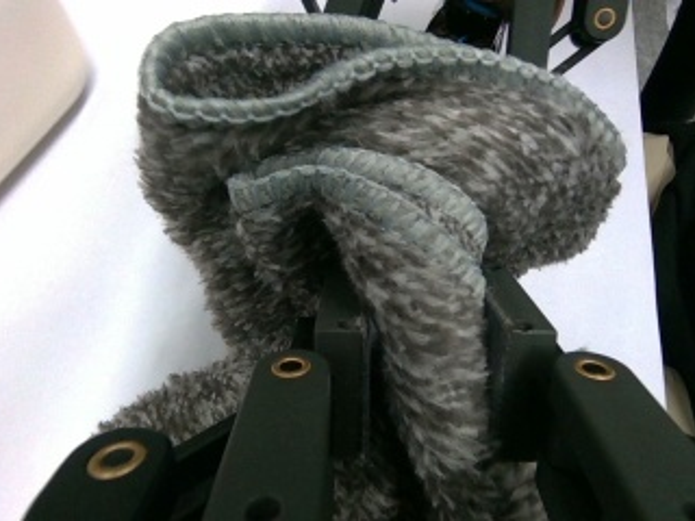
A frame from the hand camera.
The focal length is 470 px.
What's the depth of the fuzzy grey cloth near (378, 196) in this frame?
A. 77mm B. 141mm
A. 77mm
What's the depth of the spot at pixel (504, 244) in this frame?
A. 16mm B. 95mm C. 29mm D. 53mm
B. 95mm
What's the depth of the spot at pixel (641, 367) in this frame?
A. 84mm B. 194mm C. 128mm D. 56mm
B. 194mm
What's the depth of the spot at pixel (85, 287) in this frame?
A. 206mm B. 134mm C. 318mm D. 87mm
A. 206mm
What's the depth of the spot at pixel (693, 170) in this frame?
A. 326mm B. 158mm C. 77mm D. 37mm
A. 326mm
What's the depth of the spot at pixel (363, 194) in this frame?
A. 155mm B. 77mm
B. 77mm
